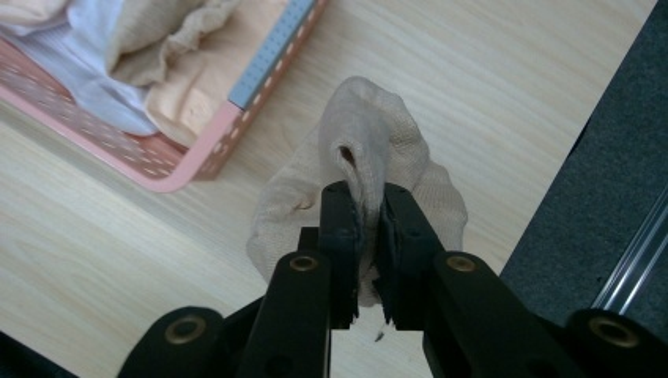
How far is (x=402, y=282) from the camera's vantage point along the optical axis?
0.257 ft

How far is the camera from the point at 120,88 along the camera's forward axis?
0.829ft

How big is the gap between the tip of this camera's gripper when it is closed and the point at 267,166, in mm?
175

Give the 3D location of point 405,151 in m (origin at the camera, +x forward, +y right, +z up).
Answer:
(0.147, 0.031, 0.016)

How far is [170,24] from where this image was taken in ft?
0.775

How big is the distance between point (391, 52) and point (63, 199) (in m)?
0.289

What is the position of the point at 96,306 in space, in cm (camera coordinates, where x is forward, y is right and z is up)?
(27.1, -18.9, -9.4)

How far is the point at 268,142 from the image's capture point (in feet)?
0.903

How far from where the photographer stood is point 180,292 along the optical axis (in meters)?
0.272

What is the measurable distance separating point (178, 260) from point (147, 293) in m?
0.036

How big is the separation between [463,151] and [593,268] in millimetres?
944

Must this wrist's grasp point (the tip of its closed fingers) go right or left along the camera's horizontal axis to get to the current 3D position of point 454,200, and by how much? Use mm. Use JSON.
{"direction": "right", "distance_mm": 45}

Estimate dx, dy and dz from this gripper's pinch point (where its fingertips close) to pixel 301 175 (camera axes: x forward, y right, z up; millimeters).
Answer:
(42, -23, 12)

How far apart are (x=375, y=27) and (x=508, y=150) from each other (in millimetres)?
147

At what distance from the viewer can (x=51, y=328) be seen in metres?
0.271

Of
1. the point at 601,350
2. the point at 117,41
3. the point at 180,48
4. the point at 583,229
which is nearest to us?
the point at 601,350

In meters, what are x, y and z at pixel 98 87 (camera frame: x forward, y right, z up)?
(0.258, -0.179, 0.077)

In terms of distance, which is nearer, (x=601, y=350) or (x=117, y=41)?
(x=601, y=350)

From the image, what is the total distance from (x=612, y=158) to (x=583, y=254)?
28.0cm

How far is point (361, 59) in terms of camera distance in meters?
0.277

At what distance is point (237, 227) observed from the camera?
0.897ft

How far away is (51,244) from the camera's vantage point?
27.1cm

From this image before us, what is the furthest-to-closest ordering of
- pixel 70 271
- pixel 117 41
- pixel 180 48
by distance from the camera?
pixel 70 271 > pixel 180 48 > pixel 117 41

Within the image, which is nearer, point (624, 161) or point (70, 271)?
point (70, 271)

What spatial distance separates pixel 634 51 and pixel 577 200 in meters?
0.451

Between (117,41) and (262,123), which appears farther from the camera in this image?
(262,123)

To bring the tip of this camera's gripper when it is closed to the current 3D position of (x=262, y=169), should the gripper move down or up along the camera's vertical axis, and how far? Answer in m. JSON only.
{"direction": "up", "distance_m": 0.022}
